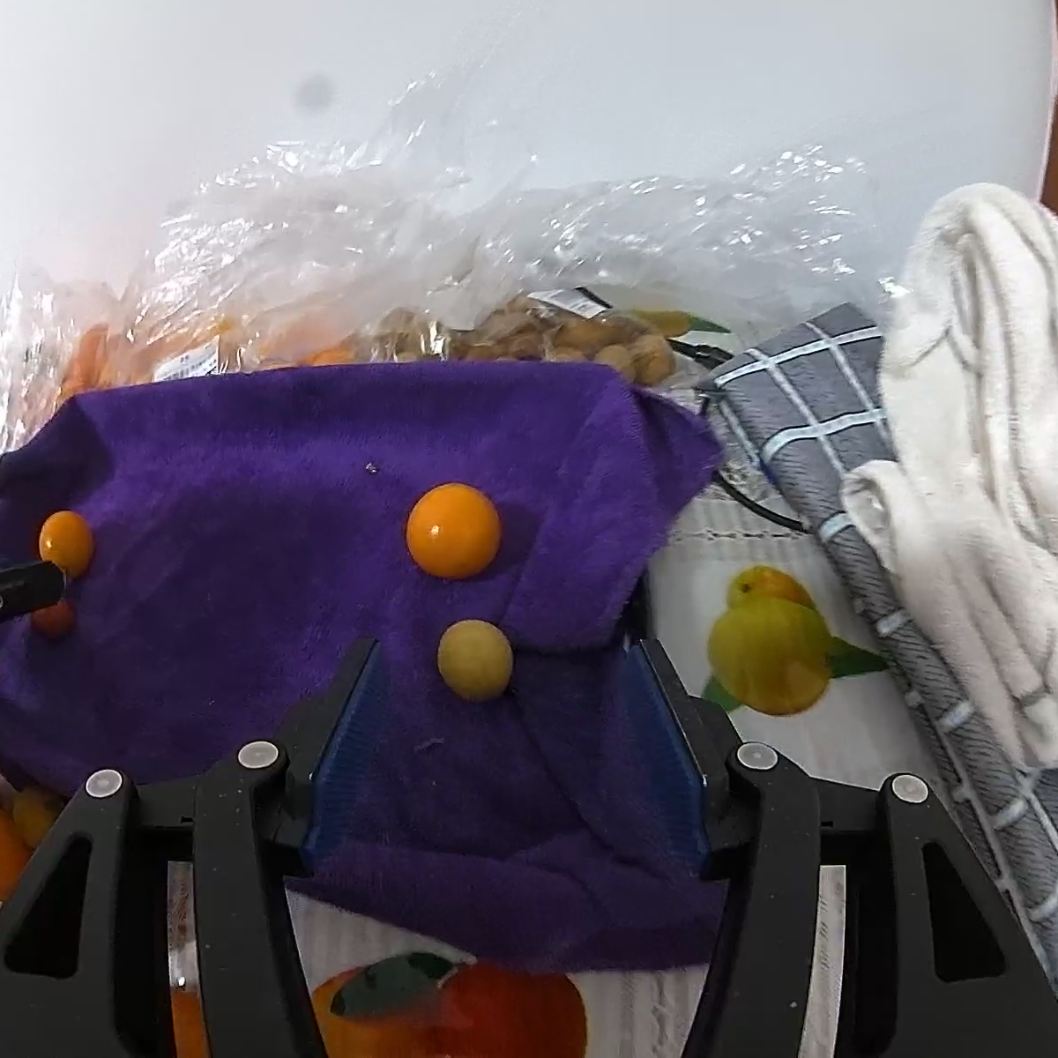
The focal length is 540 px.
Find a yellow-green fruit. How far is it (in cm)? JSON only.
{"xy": [474, 660], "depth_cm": 15.8}
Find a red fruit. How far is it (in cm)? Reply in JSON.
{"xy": [55, 620], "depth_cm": 17.8}
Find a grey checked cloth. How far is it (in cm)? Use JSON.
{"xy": [804, 440], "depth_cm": 19.8}
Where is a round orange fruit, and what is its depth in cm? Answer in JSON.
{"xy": [453, 529], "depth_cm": 18.6}
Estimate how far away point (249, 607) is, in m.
0.195
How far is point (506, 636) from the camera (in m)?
0.179
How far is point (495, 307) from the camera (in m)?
0.247
